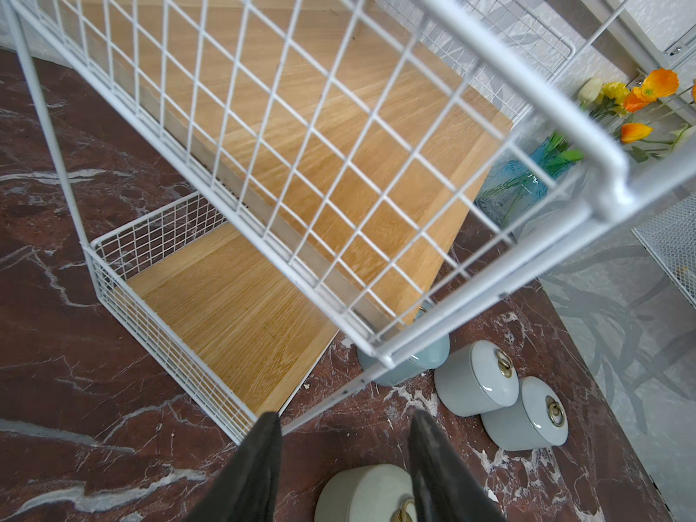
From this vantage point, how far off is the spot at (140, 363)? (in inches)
10.5 inches.
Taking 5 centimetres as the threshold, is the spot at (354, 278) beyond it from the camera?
Yes.
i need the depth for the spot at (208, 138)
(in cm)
9.5 centimetres.
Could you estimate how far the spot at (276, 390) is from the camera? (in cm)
29.9 centimetres.
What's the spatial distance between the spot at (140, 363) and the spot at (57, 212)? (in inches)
6.9 inches.
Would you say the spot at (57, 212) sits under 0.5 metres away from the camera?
Yes.
